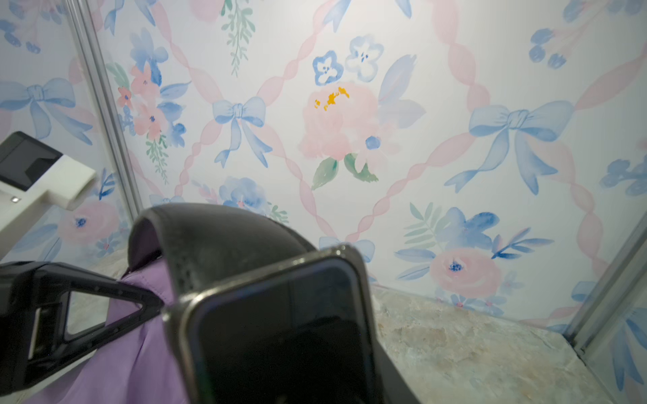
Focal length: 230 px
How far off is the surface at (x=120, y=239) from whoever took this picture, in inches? I'd estimate 28.7 inches.
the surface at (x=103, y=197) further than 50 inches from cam No
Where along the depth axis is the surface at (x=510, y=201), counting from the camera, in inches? Depth: 18.0 inches.
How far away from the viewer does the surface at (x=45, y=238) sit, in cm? The surface at (x=45, y=238) sits about 55.7 centimetres away.
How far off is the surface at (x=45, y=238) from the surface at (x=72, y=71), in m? 0.392 metres
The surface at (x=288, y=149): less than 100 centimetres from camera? Yes
